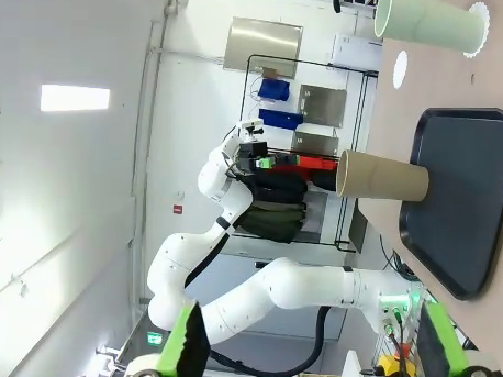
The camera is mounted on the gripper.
In this photo, the way the tray seen at [467, 146] must go, left or right, to reach the tan cup seen at [364, 176] is left.
The move from the tan cup seen at [364, 176] to the mint cup seen at [408, 14] in camera left/right, up/down and forward/back is 2 in right, 9 in up and 7 in back.
Vertical direction of the tray seen at [467, 146] from the mint cup seen at [408, 14] in the frame: down
